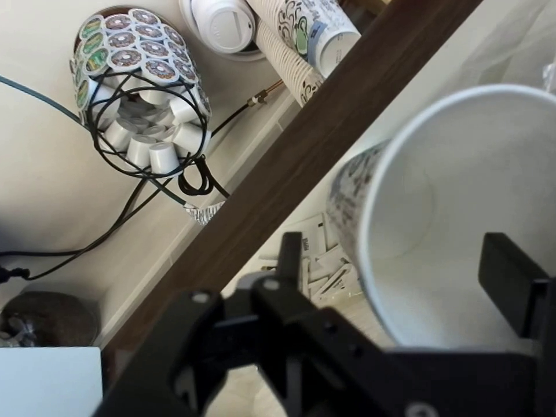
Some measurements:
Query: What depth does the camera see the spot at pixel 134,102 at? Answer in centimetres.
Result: 70.6
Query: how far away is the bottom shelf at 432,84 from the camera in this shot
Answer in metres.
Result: 0.210
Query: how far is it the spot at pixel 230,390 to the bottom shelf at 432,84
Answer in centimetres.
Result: 26.7
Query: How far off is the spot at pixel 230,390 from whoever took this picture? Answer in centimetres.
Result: 33.5
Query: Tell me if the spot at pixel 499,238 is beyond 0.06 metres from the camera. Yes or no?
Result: Yes.
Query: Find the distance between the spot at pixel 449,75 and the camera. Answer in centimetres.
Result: 20.7
